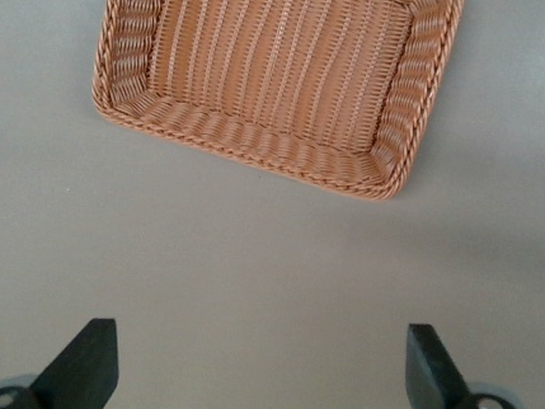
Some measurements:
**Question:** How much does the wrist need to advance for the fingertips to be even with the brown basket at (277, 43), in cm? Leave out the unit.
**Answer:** 40.3

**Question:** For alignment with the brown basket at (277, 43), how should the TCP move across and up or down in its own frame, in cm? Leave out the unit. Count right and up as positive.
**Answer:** (-0.8, 16.2)

